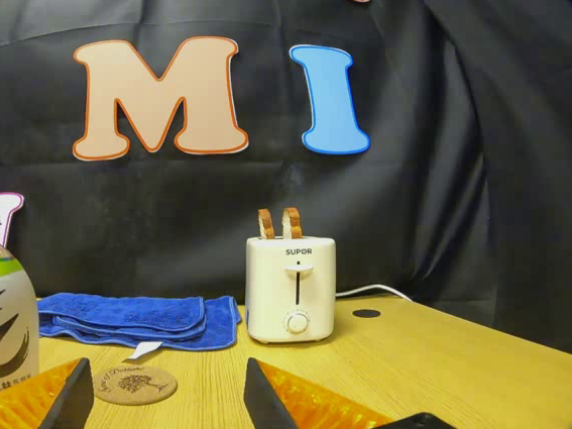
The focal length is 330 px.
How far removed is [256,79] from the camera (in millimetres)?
652

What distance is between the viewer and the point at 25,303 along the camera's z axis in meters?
0.107

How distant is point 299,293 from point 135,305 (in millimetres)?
299

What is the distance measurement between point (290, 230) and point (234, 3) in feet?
2.162

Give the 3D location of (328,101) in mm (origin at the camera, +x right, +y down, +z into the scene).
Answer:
(111, -281, 682)

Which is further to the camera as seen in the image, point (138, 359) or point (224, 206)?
point (224, 206)

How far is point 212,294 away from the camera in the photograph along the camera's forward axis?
24.87 inches

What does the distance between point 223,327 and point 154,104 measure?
0.511 metres

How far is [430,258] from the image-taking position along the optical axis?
70.0cm

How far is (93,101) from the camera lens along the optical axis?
0.560 m

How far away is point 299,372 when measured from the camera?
0.338 m

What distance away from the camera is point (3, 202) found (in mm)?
501

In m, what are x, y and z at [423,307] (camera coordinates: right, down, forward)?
(0.300, 0.204, 0.603)

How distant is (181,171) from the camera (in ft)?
2.010

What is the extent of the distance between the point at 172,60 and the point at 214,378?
27.16 inches

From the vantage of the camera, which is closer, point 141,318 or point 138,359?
point 138,359

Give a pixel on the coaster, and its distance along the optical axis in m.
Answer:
(133, 384), 0.270 m

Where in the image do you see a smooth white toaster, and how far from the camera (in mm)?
[291,288], 418 mm

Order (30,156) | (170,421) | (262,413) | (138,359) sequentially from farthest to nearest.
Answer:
(30,156) > (138,359) > (170,421) > (262,413)
